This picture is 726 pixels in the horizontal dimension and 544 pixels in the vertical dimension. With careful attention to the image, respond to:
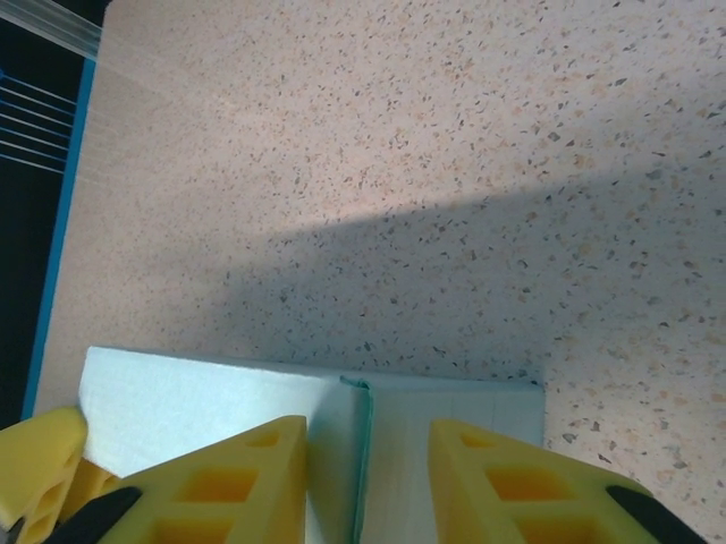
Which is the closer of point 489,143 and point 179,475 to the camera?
point 179,475

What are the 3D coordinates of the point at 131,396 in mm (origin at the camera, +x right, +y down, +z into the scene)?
(-80, 41, 151)

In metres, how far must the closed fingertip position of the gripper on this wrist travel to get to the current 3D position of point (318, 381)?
0.017

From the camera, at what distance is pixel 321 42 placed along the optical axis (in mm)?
283

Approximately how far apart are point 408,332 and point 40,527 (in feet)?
0.533

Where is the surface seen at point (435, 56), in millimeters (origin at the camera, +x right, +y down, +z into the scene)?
(35, -110, 221)

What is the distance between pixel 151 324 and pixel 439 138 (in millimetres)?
289

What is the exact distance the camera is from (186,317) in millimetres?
336

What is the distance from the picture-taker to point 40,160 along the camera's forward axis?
0.633m

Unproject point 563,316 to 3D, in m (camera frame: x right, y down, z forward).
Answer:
(0.073, 0.015, 0.162)

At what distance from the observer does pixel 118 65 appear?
1.794 ft

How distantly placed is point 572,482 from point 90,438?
6.91 inches

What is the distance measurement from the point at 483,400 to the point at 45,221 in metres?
0.722

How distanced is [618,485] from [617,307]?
10.3 centimetres

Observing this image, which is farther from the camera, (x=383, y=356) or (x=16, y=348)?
(x=16, y=348)

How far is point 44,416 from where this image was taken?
16.7cm

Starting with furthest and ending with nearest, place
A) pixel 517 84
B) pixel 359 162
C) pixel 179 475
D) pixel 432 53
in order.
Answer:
pixel 359 162, pixel 432 53, pixel 517 84, pixel 179 475

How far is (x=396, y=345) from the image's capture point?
0.680 ft

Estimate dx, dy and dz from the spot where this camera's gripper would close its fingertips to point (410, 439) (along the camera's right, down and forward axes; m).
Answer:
(0.008, 0.000, 0.002)

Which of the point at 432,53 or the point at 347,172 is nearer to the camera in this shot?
the point at 432,53

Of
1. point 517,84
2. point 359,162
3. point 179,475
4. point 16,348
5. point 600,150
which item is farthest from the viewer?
point 16,348

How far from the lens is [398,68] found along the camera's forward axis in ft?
0.772

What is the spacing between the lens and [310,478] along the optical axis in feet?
0.295

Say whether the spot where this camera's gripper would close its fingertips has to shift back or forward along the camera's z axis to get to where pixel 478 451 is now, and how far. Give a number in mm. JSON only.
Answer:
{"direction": "back", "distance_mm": 19}

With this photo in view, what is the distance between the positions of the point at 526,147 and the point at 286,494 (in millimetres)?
164

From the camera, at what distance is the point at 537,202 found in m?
0.175

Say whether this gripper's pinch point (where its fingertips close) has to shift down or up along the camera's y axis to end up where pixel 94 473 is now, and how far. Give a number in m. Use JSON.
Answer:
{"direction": "down", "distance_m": 0.052}
